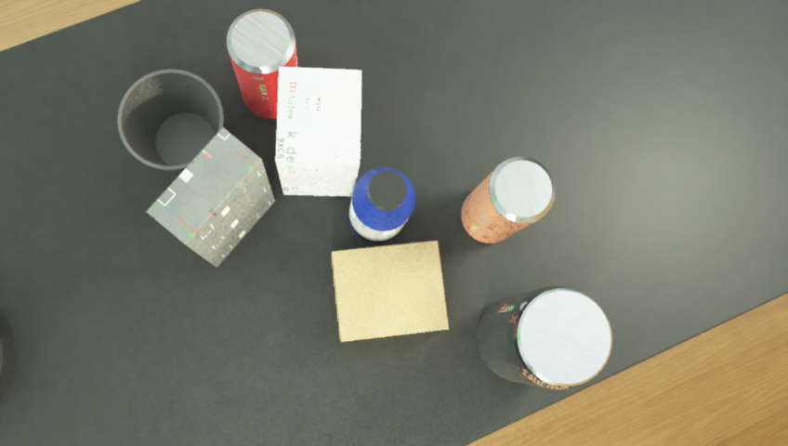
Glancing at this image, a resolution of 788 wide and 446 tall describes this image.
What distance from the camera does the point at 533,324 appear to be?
592 millimetres

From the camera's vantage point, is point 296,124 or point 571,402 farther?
point 571,402

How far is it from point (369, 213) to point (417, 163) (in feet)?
0.430

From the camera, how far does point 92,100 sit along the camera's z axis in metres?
0.734

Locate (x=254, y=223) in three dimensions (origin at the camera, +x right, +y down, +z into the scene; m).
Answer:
(-0.127, 0.000, 0.723)

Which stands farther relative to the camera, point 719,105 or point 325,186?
point 719,105

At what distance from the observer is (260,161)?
569 mm

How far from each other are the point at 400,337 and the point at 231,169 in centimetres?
24.9

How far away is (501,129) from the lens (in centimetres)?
76.5

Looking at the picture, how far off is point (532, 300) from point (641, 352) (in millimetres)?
206

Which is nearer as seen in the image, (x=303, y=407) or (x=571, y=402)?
(x=303, y=407)

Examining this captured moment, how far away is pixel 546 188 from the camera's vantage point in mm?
621

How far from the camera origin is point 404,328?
694 mm

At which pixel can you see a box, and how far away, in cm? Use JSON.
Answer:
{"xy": [388, 291], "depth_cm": 69.8}

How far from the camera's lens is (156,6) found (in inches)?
29.63

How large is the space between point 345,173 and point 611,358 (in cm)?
31.0

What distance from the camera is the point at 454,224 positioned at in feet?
2.451

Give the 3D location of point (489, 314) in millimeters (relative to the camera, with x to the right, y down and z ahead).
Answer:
(84, 81, 704)
